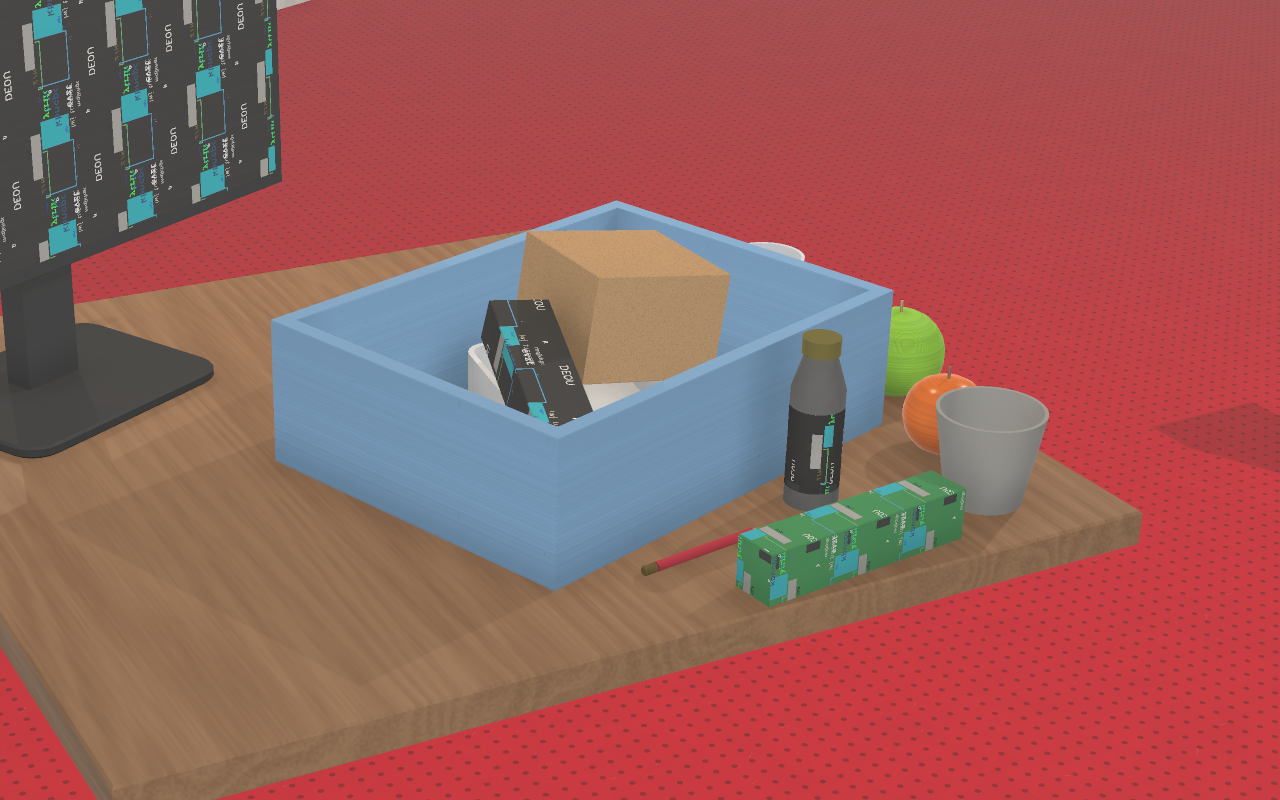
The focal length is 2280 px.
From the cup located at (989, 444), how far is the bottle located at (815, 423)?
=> 13 cm.
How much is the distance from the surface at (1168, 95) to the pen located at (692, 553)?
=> 364 cm.
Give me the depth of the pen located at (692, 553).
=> 167 cm.
